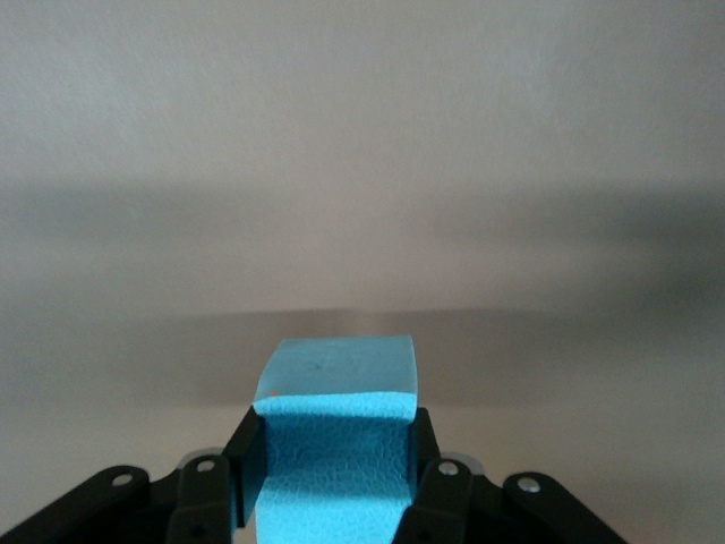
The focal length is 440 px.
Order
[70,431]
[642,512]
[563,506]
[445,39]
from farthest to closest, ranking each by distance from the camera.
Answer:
[642,512], [70,431], [445,39], [563,506]

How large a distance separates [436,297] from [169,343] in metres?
0.167

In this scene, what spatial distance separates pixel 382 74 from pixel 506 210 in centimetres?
10.1

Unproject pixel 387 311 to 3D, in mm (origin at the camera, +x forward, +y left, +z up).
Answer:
(266, -13, -21)

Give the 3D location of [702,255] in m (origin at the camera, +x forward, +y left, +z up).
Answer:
(0.259, -0.200, 0.013)

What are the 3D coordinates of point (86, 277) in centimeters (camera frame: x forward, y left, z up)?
(25.9, 16.6, 0.0)

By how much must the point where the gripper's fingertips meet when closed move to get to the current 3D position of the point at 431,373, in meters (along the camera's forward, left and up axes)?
(0.115, -0.052, 0.001)

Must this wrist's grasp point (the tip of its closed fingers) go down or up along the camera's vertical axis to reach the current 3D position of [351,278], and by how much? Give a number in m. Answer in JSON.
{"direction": "up", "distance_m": 0.061}

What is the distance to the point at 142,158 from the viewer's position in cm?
23.9

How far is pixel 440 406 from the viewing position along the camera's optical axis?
0.286 meters

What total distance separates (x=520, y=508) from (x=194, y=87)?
23.6cm

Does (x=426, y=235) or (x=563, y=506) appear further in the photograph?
(x=426, y=235)

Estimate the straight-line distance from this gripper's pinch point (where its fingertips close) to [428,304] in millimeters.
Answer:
121

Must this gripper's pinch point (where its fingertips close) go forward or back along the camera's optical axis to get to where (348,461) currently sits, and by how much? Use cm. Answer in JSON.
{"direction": "back", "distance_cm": 1.9}

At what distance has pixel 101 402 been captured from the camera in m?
0.284

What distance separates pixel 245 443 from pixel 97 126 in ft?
0.653

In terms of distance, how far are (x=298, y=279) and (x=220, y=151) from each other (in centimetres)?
8.3

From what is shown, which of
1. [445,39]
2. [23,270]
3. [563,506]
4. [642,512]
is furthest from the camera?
[642,512]

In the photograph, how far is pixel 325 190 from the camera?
0.805 ft

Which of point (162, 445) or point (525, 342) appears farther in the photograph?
point (162, 445)

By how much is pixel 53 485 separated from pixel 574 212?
38.6 cm

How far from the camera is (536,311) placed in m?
0.268

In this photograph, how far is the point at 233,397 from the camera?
0.929 feet

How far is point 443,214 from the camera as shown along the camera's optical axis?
0.250m

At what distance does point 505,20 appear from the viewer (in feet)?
0.725

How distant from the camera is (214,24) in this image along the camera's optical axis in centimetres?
22.0
